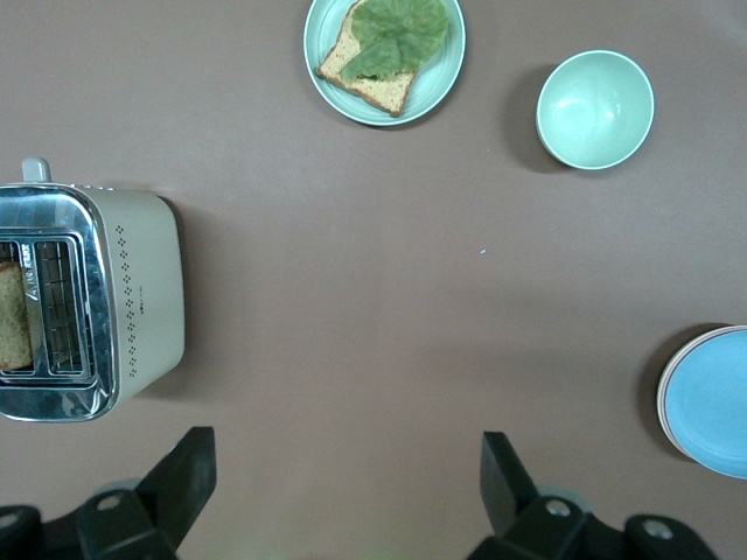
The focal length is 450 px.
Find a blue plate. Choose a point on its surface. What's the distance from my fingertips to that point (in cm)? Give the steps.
Where the fingertips would meet: pixel (348, 456), depth ≈ 16.4 cm
Blue plate: pixel (714, 403), depth ≈ 59.9 cm
Forward = object depth - fingertip depth = 59.9 - 16.4 = 43.5 cm
Right of the fingertips ≈ 46.2 cm
Down from the fingertips ≈ 9.6 cm
Straight-line distance = √(forward² + right² + down²) = √(43.5² + 46.2² + 9.6²) = 64.2 cm
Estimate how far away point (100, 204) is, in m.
0.461
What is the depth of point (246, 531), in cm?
67.5
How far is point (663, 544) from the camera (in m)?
0.091
